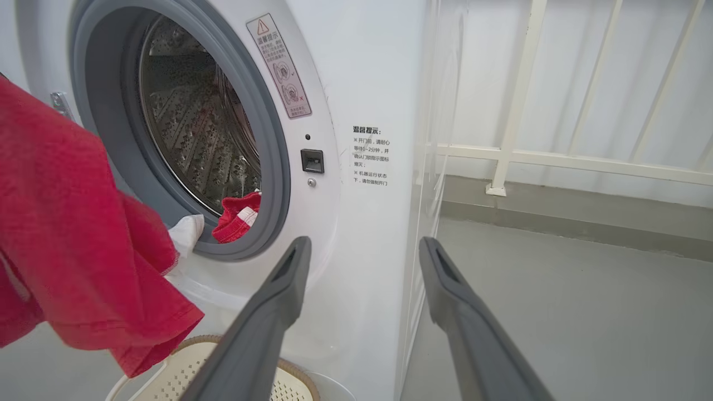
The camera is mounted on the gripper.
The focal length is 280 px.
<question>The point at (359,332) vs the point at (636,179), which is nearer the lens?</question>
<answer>point at (359,332)</answer>
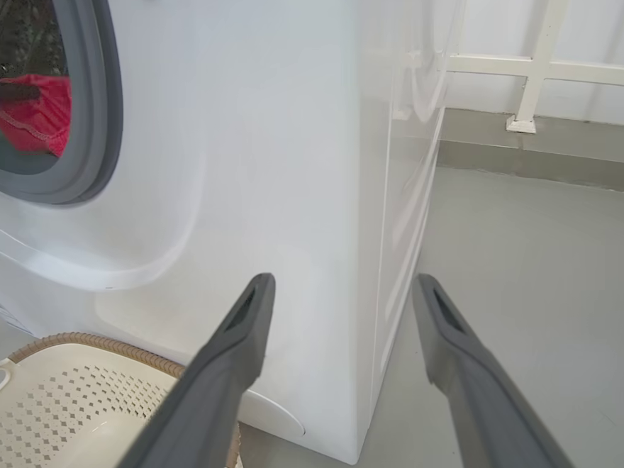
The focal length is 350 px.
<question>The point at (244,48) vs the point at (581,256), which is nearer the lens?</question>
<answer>point at (244,48)</answer>
